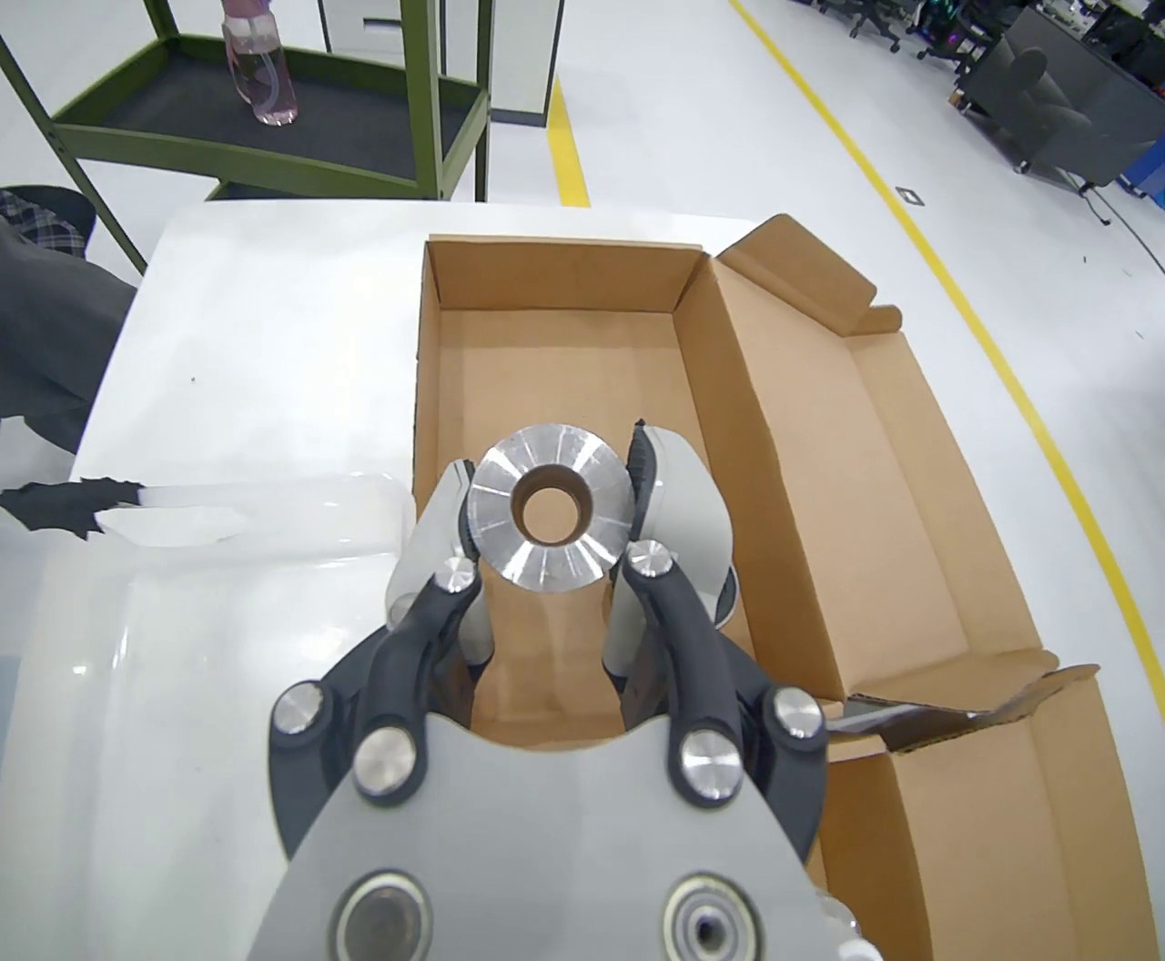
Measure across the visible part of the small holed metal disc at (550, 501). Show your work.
True size ~ 4.1 cm
Edges: (550, 424), (550, 591)
Apparent size = 591 - 424 = 167 px
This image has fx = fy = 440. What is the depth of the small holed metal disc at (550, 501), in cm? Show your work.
Distance = focal length * true size / apparent size = 440 * 4.1 / 167 = 10.8 cm
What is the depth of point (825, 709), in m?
0.204
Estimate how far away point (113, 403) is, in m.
0.299
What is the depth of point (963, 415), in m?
1.256
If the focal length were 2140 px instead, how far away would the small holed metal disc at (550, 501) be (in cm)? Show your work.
Distance = focal length * true size / apparent size = 2140 * 4.1 / 167 = 52.5 cm
